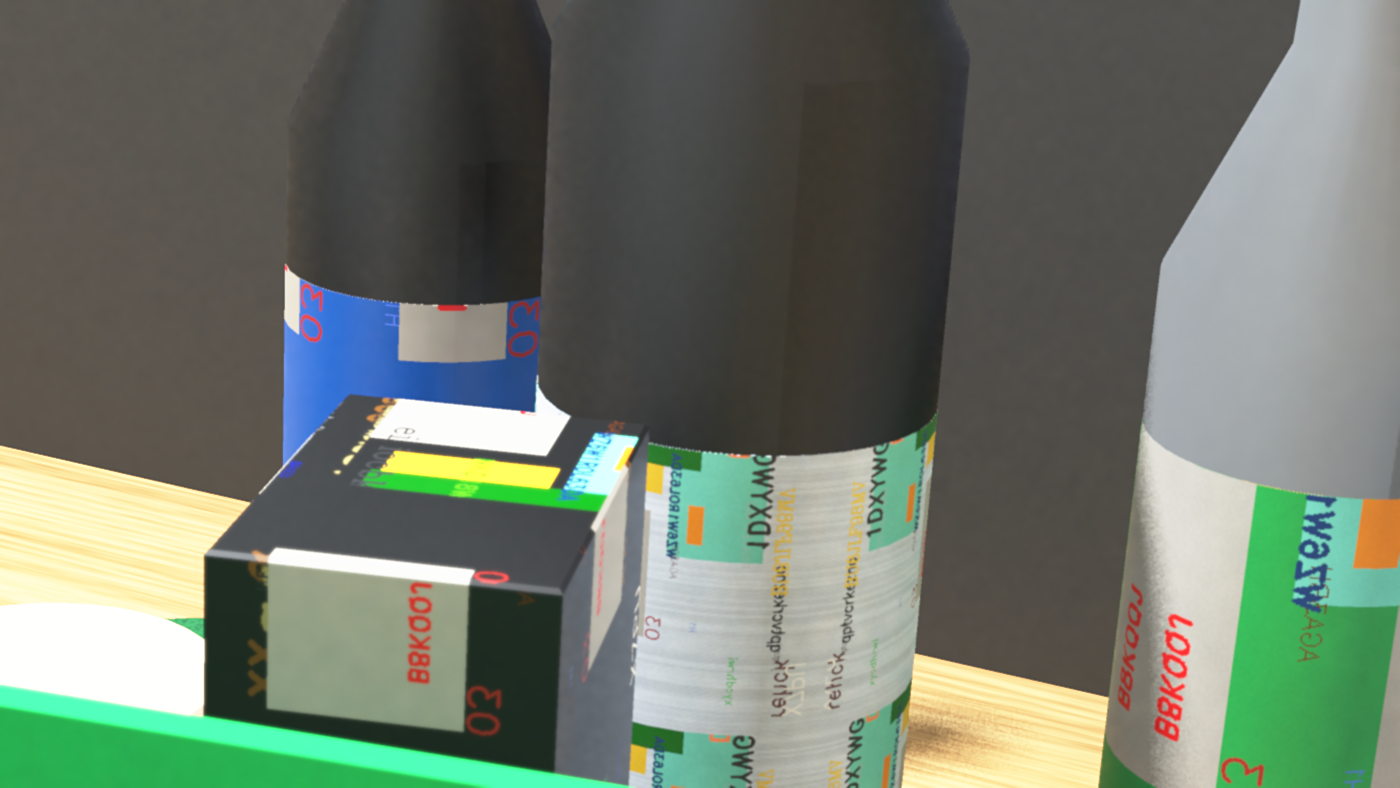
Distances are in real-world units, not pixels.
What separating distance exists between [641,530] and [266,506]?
85mm

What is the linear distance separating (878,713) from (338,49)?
213 mm

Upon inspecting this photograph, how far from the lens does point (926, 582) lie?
81.5 cm

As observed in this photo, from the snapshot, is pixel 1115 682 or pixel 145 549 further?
pixel 145 549

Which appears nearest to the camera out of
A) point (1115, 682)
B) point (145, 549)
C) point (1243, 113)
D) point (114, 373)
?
point (1115, 682)

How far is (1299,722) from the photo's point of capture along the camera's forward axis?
0.555 metres

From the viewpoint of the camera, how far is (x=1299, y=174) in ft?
1.757

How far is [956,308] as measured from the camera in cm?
78.7

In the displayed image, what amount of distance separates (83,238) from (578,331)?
16.80 inches

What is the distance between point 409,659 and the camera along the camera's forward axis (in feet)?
1.378

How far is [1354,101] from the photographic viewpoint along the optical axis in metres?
0.533

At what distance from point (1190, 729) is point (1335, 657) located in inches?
1.44

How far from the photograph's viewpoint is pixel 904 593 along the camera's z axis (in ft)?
1.835

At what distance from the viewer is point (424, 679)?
42.1cm

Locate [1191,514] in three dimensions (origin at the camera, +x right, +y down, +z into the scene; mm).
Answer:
(106, 26, 556)

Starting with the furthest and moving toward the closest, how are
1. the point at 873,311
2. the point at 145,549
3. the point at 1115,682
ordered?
the point at 145,549 > the point at 1115,682 > the point at 873,311

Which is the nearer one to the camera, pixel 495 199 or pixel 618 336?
pixel 618 336

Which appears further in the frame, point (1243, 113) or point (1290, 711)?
point (1243, 113)

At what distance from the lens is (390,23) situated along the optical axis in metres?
0.626

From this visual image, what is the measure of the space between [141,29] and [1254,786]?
0.492m

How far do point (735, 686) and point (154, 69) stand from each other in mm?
428

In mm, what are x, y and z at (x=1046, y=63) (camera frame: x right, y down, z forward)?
(101, -97, 755)

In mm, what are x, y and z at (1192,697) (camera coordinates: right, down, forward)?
(107, 66, 564)
